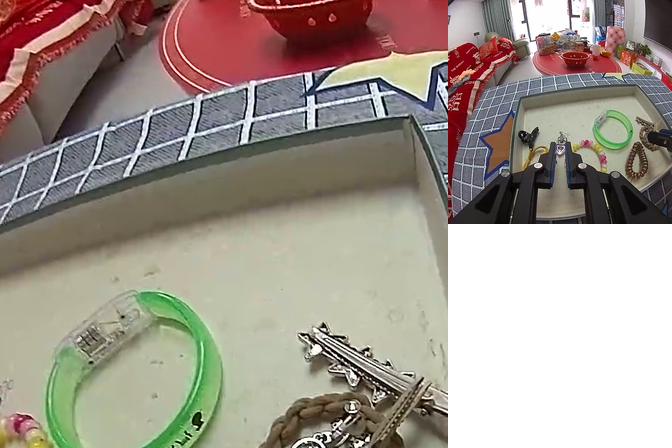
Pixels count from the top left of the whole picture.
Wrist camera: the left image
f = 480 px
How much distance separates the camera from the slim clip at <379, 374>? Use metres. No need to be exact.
0.14 m
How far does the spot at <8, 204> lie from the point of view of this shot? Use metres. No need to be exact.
0.36 m
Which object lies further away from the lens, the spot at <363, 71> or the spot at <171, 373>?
the spot at <363, 71>
